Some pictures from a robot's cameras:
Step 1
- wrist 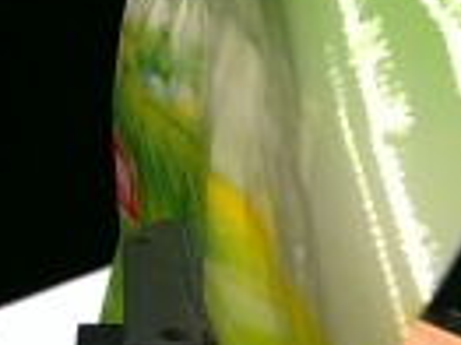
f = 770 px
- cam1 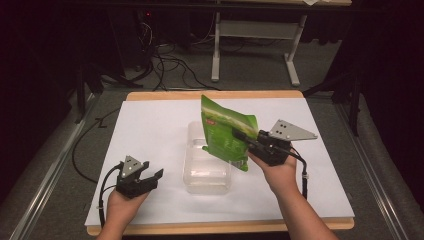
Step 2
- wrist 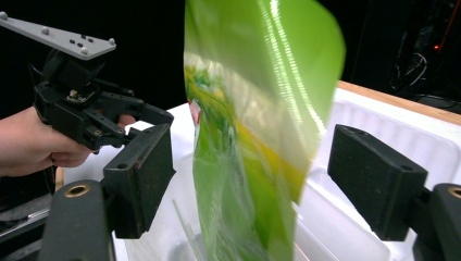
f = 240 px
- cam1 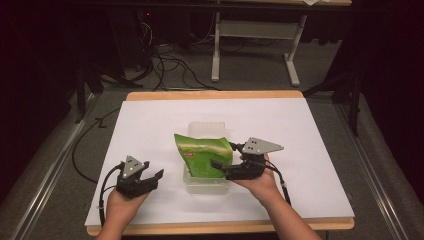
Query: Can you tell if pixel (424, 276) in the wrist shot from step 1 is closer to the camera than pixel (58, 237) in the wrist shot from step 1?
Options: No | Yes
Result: Yes
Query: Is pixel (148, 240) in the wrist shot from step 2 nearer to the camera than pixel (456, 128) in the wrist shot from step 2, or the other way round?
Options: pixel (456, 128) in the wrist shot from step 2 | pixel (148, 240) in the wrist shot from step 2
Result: pixel (148, 240) in the wrist shot from step 2
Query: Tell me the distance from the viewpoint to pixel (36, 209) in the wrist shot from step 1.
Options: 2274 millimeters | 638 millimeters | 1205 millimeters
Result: 1205 millimeters
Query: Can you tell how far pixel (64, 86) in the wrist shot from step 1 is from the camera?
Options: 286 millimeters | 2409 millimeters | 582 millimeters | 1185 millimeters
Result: 1185 millimeters
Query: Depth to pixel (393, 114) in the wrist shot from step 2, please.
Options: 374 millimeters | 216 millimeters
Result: 374 millimeters
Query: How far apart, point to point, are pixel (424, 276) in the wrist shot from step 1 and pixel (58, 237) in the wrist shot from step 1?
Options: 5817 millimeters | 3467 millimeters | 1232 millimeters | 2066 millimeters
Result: 1232 millimeters
